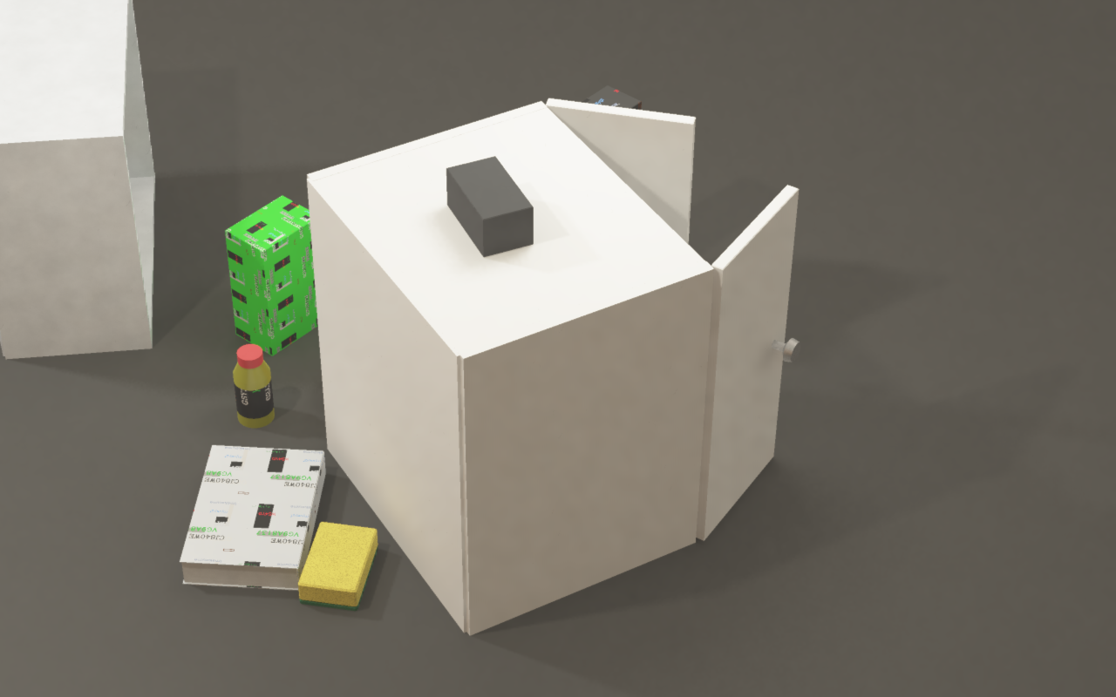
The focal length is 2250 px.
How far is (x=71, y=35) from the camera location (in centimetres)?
277.3

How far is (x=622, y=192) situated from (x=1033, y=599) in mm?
644

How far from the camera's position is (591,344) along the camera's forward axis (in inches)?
89.47

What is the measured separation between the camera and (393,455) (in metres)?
2.460

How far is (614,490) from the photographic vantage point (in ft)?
7.953

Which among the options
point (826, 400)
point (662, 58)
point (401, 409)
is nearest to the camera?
point (401, 409)

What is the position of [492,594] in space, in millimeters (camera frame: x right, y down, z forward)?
(-71, 265, 2419)

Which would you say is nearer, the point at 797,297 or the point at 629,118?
the point at 629,118

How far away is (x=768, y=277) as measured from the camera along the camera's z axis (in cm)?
242.9

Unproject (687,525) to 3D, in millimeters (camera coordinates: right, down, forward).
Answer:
(145, 199, 2527)

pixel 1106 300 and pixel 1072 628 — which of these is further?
pixel 1106 300

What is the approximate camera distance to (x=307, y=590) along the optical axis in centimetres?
245.7

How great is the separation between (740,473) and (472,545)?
379 millimetres

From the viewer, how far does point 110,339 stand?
279.2cm

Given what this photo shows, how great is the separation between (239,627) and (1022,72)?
1524 mm

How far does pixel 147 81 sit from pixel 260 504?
0.961m

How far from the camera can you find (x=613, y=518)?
8.043 feet
